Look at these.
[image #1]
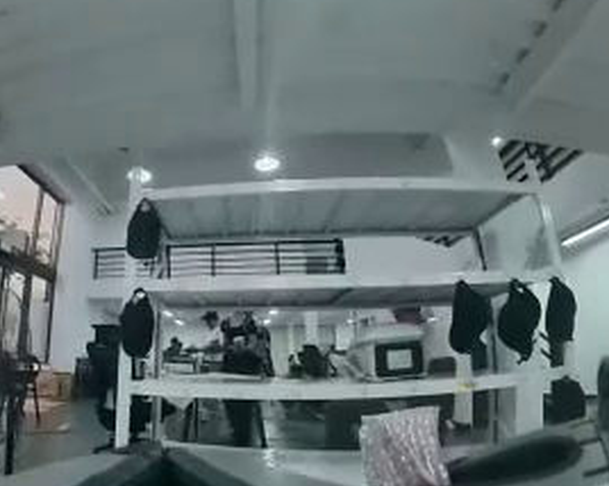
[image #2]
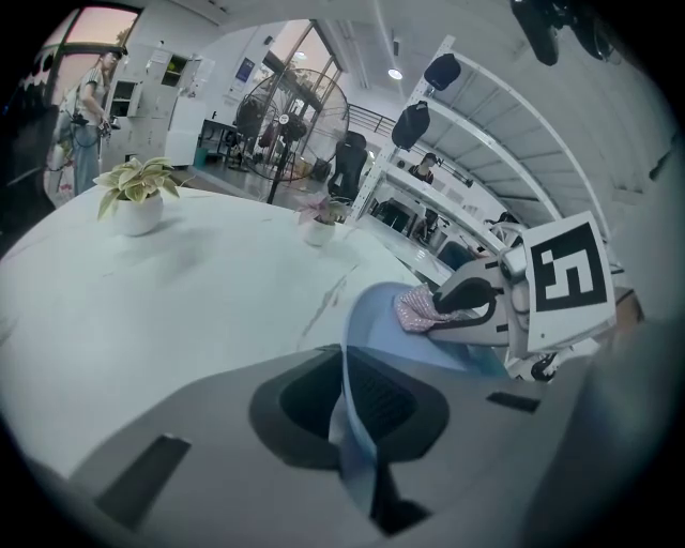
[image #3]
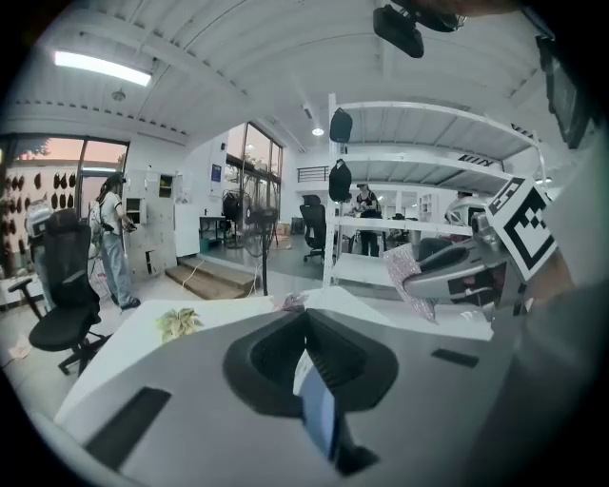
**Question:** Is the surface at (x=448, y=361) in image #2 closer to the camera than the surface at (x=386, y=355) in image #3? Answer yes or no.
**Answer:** no

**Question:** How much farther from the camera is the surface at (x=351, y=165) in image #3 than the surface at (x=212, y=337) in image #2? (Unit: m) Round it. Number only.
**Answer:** 0.8

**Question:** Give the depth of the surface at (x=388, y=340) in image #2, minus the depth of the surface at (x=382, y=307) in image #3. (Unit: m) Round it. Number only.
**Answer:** -1.0

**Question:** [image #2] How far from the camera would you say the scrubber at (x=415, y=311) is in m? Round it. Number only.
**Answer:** 0.2

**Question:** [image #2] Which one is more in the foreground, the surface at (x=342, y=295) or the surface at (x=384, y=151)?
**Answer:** surface at (x=342, y=295)

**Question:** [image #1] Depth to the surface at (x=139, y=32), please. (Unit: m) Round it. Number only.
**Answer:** 1.6

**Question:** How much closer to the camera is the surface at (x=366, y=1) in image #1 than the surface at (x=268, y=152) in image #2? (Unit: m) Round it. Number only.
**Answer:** 1.2

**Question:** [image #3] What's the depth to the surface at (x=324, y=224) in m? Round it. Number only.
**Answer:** 2.1

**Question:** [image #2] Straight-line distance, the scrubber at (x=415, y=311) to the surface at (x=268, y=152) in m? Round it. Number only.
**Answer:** 4.2

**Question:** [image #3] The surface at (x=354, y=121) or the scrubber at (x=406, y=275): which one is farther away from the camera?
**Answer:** surface at (x=354, y=121)

